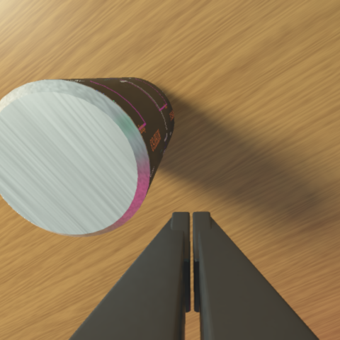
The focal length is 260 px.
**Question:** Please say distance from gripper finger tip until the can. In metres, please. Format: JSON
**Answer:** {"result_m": 0.052}

